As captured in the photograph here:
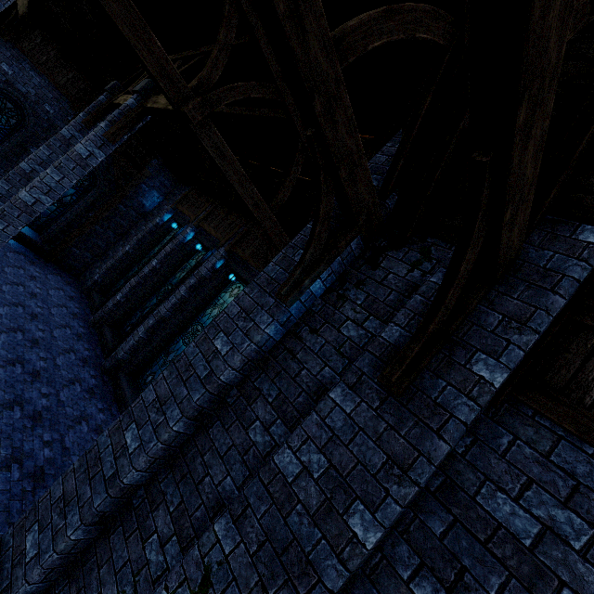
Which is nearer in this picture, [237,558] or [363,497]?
[363,497]

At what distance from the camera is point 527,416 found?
2285 mm

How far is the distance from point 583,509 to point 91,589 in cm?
441

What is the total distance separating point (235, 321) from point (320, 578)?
2562 millimetres

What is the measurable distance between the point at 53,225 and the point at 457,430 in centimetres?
1706

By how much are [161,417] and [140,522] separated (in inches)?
41.7

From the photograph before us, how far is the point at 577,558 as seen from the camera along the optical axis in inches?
71.9

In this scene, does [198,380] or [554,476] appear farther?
[198,380]

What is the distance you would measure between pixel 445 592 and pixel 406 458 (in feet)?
2.69

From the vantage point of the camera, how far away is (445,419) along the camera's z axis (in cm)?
226

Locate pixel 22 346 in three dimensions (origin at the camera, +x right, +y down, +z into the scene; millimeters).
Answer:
(-7373, 1335, 7984)

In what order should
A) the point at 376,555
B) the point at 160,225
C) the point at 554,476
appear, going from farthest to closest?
1. the point at 160,225
2. the point at 376,555
3. the point at 554,476

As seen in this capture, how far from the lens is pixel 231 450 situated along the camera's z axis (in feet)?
10.5

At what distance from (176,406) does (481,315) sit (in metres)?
3.31

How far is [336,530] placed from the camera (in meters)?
2.18

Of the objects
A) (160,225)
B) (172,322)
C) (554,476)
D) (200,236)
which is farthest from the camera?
(160,225)

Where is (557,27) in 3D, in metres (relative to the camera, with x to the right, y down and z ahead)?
(1.17, -1.21, 1.34)

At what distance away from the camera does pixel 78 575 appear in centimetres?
317

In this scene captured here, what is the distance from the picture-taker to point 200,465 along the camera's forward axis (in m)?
3.25

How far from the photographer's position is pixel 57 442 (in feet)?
21.1

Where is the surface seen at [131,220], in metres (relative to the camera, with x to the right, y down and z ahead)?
(-8.48, -3.92, 15.20)

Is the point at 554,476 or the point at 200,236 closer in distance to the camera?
the point at 554,476

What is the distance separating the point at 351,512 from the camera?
2199 mm
